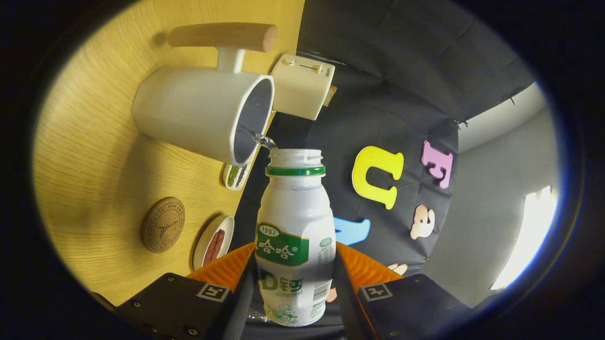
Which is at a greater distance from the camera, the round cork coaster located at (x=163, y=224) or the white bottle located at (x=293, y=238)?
The round cork coaster.

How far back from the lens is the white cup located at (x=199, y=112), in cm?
7.7 cm.

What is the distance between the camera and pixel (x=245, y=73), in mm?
84 mm.

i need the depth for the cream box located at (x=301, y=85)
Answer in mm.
393 mm.

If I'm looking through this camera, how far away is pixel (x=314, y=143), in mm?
762 mm.

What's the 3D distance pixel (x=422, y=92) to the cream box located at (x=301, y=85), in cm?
86.9 cm.

